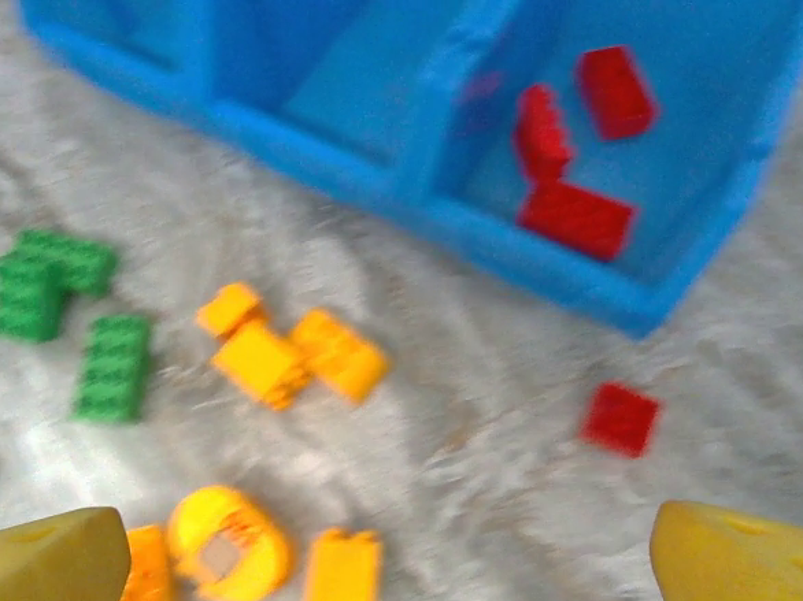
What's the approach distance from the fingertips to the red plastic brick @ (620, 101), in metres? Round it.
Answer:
~0.33 m
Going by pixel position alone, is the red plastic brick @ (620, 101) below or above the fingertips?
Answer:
above
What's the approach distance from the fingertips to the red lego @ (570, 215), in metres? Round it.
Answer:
~0.26 m
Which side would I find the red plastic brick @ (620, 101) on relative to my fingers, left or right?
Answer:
right
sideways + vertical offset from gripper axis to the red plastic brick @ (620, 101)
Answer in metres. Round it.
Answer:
right 0.16 m, up 0.06 m
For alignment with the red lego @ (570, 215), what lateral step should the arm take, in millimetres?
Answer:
right 114 mm
